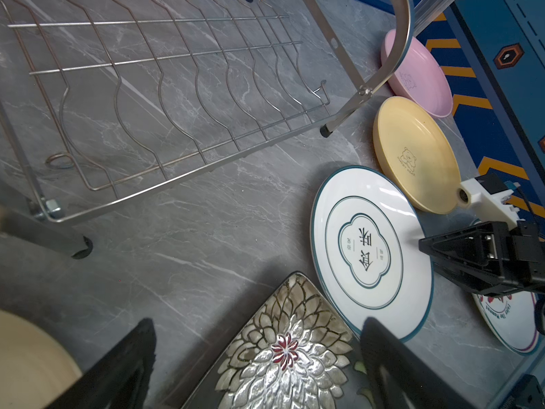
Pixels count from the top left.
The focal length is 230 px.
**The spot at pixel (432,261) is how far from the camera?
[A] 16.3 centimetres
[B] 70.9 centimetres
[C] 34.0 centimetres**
C

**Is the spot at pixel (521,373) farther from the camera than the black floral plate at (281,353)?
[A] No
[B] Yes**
B

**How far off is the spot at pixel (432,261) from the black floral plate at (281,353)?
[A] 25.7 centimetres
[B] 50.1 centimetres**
A

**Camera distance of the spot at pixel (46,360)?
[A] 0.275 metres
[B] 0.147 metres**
B

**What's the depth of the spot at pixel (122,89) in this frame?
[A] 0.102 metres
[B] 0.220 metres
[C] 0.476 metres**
B

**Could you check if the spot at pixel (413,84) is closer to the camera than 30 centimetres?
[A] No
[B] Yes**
A

